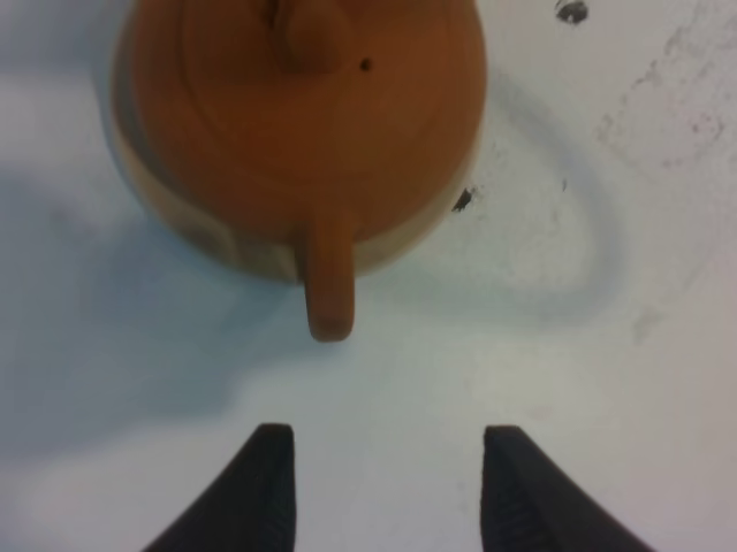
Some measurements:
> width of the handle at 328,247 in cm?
About 1.2cm
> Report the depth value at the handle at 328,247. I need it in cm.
About 16.1cm
